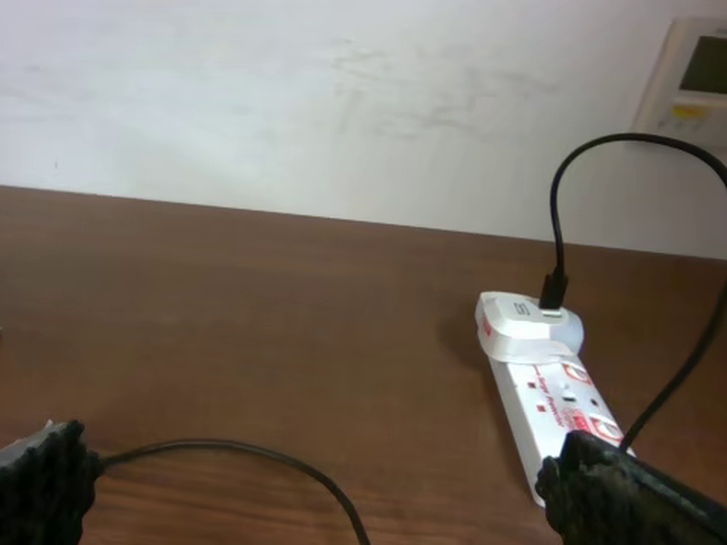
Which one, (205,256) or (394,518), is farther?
(205,256)

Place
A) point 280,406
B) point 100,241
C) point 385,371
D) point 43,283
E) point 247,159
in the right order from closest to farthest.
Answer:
point 280,406 < point 385,371 < point 43,283 < point 100,241 < point 247,159

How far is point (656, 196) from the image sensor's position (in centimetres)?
62.4

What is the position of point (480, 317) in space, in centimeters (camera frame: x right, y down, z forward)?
(9.1, 3.5, 39.2)

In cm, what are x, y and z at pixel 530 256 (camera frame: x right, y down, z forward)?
(19.8, -1.9, 60.2)

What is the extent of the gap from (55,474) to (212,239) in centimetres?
47.7

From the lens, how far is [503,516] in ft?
0.931

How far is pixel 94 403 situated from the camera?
31.2 cm

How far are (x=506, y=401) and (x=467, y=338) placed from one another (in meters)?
0.088

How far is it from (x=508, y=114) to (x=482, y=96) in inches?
1.47

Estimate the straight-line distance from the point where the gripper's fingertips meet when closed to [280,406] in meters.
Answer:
0.250

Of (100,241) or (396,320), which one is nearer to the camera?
(396,320)

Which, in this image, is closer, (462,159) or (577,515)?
(577,515)

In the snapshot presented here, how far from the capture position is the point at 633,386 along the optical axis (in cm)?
40.7

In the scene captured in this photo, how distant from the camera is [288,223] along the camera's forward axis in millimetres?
597

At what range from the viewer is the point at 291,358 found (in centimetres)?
37.9

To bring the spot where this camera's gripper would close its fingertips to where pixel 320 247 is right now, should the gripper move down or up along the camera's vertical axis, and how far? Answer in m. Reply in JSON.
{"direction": "up", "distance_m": 0.063}

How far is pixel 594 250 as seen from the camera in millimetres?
640

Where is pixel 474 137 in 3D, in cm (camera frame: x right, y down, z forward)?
(12.9, -15.8, 58.4)

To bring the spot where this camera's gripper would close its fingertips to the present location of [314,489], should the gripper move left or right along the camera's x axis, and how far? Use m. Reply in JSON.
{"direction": "left", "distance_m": 0.021}

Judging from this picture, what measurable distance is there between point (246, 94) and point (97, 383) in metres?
0.365

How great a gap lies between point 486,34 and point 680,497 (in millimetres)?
550

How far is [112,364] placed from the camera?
34.5 centimetres

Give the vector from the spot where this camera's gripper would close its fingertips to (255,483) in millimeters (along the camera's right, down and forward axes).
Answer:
(-55, 87, 183)

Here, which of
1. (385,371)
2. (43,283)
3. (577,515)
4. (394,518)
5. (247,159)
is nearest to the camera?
(577,515)

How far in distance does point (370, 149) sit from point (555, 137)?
214mm

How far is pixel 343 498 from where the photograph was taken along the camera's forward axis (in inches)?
10.87
